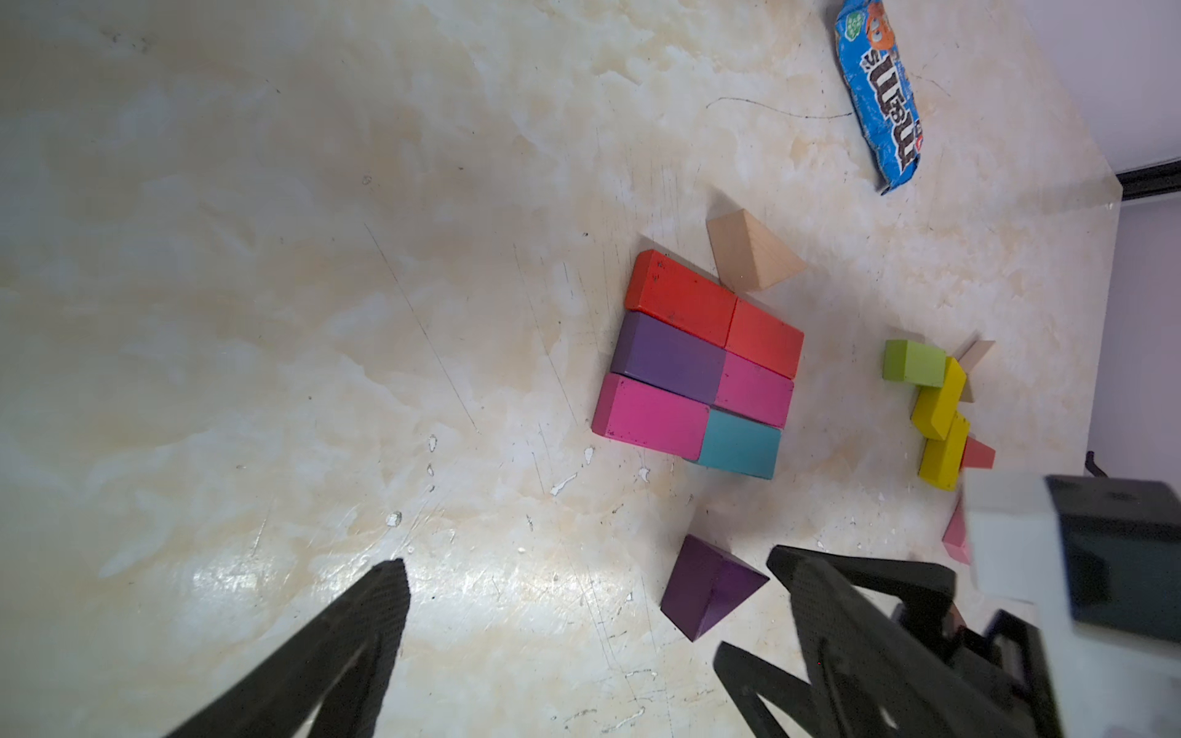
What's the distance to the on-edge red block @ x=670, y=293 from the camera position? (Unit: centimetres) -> 20.8 centimetres
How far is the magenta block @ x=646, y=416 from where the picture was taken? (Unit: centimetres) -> 20.4 centimetres
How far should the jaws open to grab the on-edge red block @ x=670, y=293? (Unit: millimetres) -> 29 millimetres
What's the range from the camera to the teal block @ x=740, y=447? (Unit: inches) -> 9.2 inches
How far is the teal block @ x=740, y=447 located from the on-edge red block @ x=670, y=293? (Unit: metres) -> 0.094 metres
